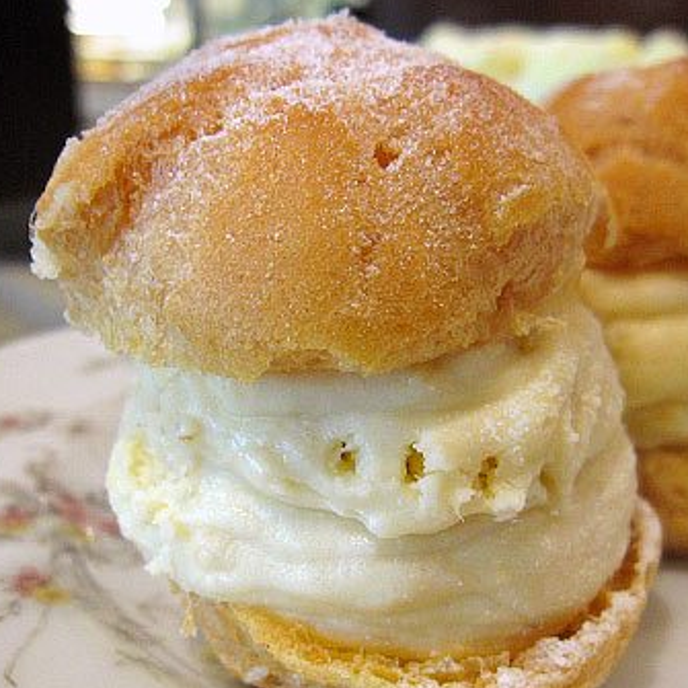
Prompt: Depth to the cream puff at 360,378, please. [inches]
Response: 5.7 in.

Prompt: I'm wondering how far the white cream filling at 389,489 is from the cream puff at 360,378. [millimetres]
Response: 11 mm.

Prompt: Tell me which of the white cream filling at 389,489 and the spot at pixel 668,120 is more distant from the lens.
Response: The spot at pixel 668,120.

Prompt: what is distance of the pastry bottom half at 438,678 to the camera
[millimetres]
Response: 146 mm.

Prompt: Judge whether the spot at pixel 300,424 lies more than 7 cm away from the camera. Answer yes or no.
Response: Yes.

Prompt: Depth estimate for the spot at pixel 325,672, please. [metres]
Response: 0.144 m.

